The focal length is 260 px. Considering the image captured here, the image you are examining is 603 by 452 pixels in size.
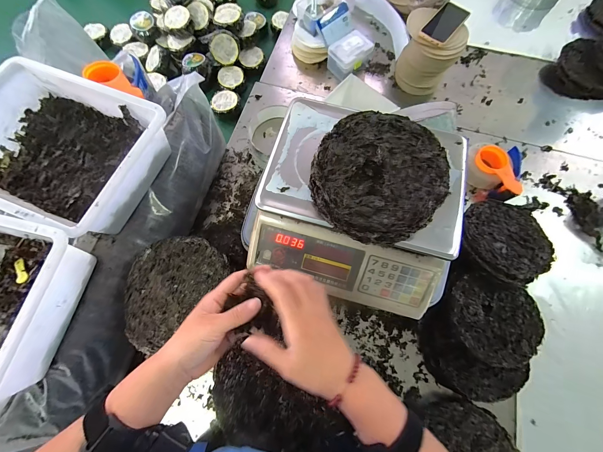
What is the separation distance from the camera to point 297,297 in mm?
286

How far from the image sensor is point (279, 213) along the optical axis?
1.396ft

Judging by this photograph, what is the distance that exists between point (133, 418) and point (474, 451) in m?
0.641

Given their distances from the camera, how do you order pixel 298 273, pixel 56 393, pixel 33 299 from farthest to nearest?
pixel 56 393
pixel 33 299
pixel 298 273

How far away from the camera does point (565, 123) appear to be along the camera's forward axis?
77.5 centimetres

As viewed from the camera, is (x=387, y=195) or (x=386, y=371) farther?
(x=386, y=371)

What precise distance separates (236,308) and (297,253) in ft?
0.579

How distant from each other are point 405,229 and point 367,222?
0.175ft

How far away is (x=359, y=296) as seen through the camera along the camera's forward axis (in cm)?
45.6

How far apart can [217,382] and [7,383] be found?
0.947 feet

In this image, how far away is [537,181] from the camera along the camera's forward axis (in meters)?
0.730

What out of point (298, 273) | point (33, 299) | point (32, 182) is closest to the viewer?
point (298, 273)

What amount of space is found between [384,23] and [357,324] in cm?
98.7

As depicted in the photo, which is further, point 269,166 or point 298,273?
point 269,166

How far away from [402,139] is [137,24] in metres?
2.031

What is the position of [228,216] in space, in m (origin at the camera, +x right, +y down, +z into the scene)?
(-0.200, -0.027, 0.703)

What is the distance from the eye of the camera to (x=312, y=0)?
0.792m

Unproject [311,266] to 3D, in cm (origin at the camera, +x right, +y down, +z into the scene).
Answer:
(1.8, 7.1, 45.4)

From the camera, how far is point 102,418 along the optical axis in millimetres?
243

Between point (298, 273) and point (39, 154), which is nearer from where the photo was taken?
point (298, 273)

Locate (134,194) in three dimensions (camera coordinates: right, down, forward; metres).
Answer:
(-0.336, -0.064, 0.518)

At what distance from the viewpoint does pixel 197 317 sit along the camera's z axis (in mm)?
290

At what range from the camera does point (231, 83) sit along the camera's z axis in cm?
158.0
